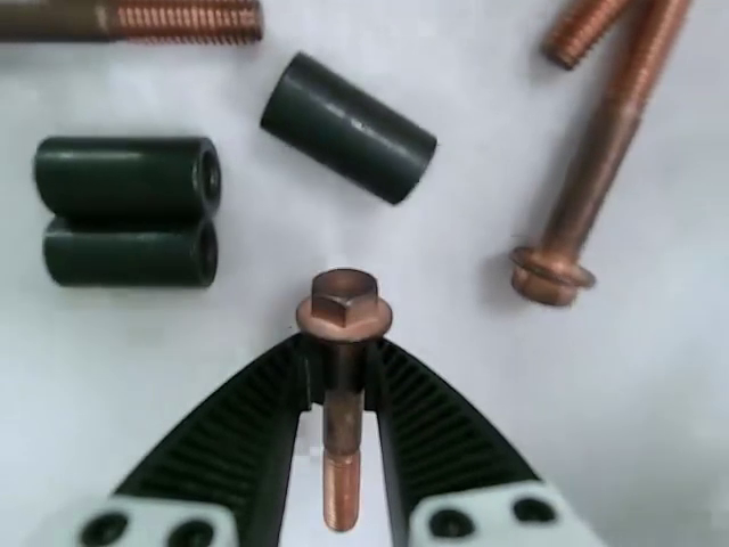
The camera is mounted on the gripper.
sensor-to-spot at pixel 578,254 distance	117 mm
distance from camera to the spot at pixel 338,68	113 mm
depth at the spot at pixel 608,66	112 mm
